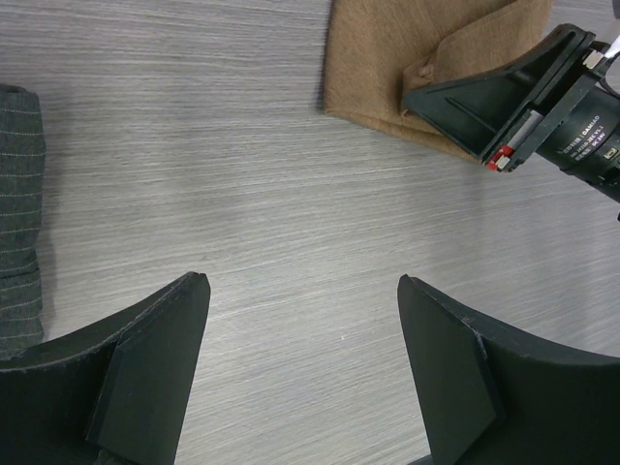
**The black motor housing at (x=582, y=125), relative to the gripper: left side or right side?**
I'm going with right.

**So if I just push forward from here, do I pass within 2 cm of the napkin at (x=368, y=58)?**
Nope.

**Estimate how much forward motion is left before the fingertips draw even with the black motor housing at (x=582, y=125). (Unit: cm)**
Close to 13.6 cm.

